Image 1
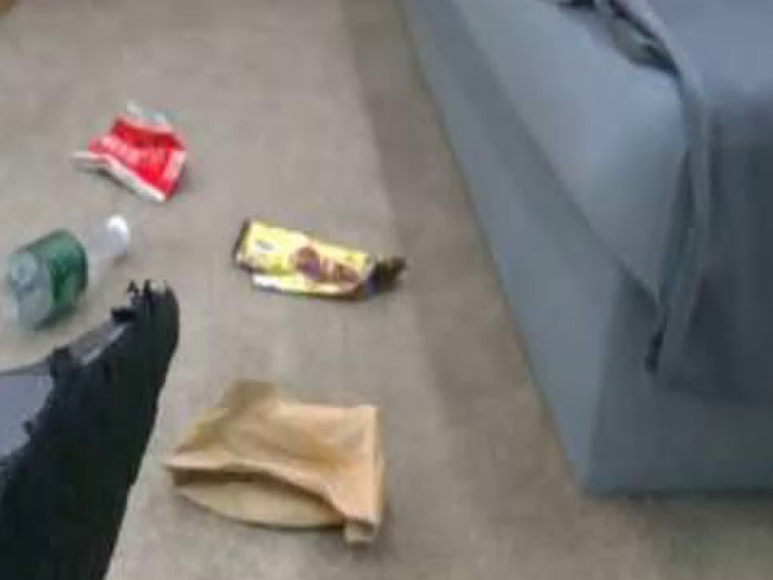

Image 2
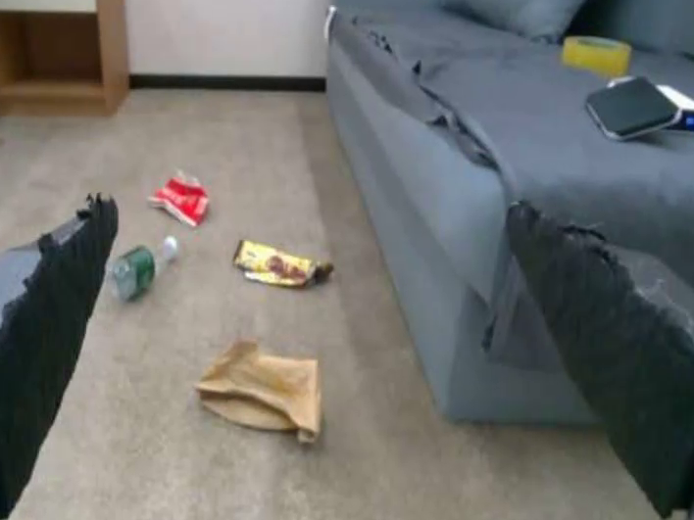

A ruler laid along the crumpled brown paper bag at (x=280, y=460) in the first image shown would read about 177 millimetres.
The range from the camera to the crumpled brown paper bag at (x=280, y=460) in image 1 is 648 millimetres.
